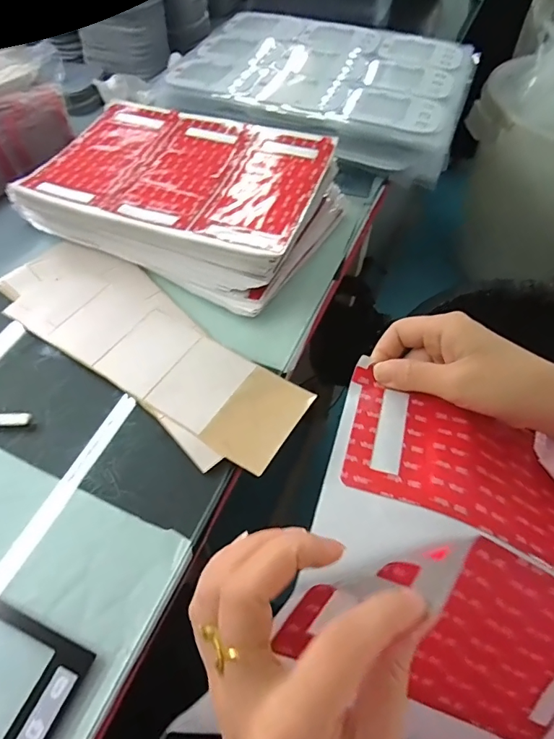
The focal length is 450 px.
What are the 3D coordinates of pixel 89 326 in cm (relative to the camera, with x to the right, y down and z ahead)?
(-19.6, -4.4, 47.4)

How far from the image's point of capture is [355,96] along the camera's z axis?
63.4 centimetres

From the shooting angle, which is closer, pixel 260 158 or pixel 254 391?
pixel 254 391

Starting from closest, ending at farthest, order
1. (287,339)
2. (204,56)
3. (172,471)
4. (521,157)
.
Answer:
(172,471), (287,339), (204,56), (521,157)

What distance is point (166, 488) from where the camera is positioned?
38.8 centimetres

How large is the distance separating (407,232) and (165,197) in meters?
1.397

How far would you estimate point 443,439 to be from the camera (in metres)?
0.286

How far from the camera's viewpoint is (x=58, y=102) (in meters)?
0.623

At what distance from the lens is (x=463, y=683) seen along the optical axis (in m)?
0.256

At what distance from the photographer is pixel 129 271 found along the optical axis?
52.3 cm

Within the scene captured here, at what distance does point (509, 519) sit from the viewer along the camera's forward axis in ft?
0.859

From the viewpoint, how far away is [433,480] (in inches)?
10.41

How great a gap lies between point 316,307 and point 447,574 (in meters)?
0.345

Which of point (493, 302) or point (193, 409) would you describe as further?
point (493, 302)

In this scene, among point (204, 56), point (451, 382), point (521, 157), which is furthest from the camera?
point (521, 157)

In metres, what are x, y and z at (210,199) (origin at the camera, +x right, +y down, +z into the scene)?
(-0.074, -0.189, 0.503)

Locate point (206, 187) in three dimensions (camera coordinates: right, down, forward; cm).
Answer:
(-8.0, -20.6, 51.4)

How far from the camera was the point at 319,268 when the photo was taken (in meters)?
0.547

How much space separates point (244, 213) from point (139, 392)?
0.223 m

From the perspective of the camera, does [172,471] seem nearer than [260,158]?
Yes

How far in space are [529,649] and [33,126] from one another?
0.762m

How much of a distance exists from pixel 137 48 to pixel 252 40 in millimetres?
190

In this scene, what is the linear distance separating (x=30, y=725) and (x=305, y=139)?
2.009ft
